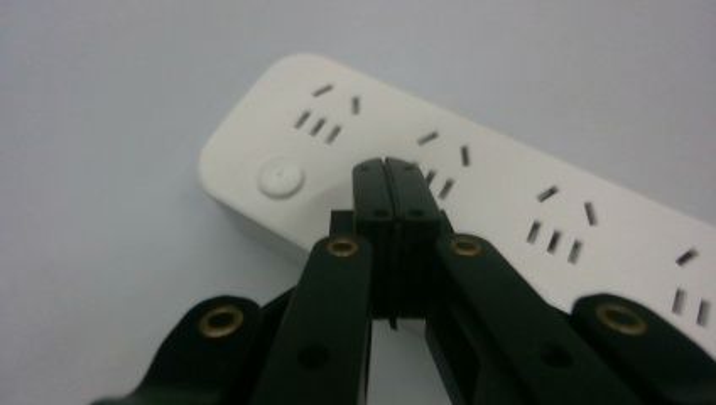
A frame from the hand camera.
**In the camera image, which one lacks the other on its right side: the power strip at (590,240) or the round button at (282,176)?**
the power strip

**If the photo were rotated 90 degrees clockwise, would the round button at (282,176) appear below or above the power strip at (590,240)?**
above

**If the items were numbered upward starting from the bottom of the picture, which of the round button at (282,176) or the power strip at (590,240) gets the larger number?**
the round button

